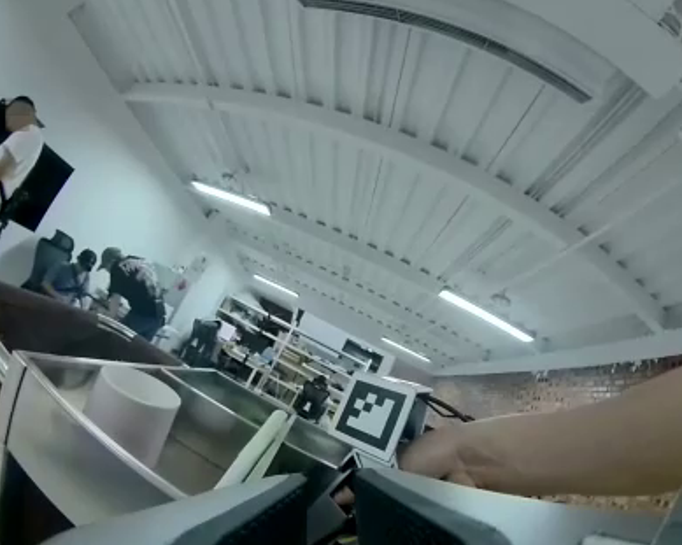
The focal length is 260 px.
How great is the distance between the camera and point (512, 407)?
9.268ft

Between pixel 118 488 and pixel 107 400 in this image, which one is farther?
pixel 107 400

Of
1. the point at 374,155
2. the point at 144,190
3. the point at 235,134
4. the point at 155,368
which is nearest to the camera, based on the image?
the point at 155,368

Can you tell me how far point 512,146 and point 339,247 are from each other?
229.5cm

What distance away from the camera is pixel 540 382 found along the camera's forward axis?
8.886ft

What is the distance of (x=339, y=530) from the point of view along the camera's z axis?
16.3 cm

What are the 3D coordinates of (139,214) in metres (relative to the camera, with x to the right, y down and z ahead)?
(-2.609, -0.877, 2.972)

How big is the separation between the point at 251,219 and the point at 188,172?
1.175 meters

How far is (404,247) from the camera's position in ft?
10.291

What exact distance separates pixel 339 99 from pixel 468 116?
902 millimetres

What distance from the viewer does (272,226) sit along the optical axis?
12.619 feet

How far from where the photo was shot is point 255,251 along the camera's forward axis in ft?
13.453

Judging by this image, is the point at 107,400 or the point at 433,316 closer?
the point at 107,400

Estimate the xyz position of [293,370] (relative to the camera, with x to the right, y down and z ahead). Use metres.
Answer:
(-0.657, 1.366, 3.466)

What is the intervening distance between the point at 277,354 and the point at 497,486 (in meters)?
3.652

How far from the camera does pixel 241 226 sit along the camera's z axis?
13.677 ft

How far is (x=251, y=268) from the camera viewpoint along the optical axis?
4.145 m

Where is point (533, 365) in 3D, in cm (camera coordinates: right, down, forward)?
(257.3, 110.3, 296.0)

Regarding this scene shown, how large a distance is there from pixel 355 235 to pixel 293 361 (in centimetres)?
192.2

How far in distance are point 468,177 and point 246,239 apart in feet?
11.023

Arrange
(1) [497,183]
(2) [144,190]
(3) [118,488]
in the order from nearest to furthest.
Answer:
(3) [118,488]
(1) [497,183]
(2) [144,190]

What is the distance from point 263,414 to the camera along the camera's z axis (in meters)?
0.491

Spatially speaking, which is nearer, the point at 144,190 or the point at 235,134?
the point at 235,134
